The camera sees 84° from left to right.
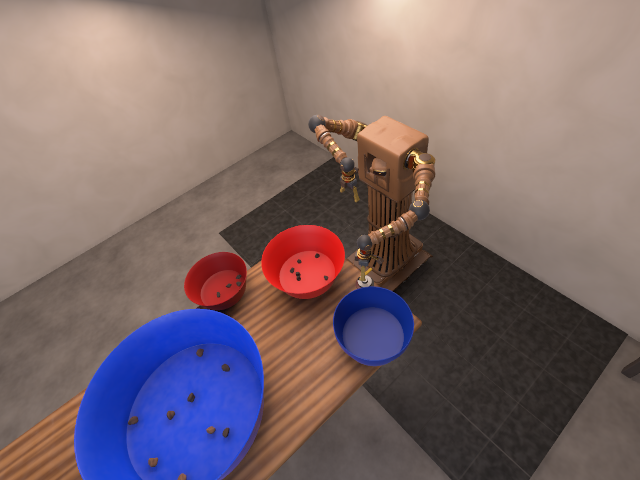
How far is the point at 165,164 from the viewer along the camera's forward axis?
11.495ft

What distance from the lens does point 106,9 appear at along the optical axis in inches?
100.69

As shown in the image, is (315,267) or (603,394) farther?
(603,394)

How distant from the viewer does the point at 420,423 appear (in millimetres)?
2172

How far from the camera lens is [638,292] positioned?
2133 millimetres

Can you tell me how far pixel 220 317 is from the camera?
5.251ft

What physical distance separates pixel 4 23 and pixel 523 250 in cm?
385.0

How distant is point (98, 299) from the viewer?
120.76 inches

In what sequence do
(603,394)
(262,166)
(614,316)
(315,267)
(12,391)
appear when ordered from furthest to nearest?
(262,166)
(12,391)
(614,316)
(603,394)
(315,267)

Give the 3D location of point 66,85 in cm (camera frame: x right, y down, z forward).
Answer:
(-190.1, -115.8, 264.4)

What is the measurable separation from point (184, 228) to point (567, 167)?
3139mm

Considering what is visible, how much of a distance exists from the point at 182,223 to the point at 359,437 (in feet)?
8.30

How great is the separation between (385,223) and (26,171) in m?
2.81

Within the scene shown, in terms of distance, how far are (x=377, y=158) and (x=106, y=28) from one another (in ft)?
7.55

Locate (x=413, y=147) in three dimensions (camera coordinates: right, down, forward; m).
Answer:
(0.486, -0.480, 1.832)

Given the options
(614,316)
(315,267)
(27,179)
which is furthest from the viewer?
(27,179)

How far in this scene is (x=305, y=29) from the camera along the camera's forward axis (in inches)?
120.68

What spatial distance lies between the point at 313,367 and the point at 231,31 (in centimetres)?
305.9

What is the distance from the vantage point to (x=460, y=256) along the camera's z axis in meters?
2.89

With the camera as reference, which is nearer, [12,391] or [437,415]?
[437,415]

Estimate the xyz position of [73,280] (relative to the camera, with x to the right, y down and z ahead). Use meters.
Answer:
(-2.262, 0.372, 3.236)

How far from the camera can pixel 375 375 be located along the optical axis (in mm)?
2382

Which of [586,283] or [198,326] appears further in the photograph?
[586,283]
